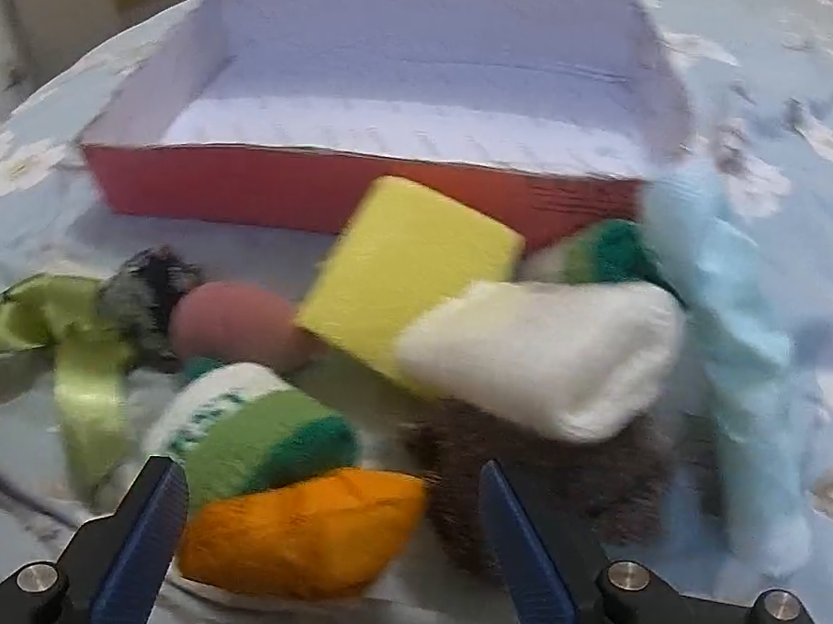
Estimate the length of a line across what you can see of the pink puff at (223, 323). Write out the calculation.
Physical size: about 5.2 cm
Opposite edges: (172, 317), (310, 334)
Apparent size = sqrt((310 - 172)^2 + (334 - 317)^2) = 139 px
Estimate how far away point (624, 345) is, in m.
0.11
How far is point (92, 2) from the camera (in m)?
1.21
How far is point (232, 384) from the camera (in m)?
0.18
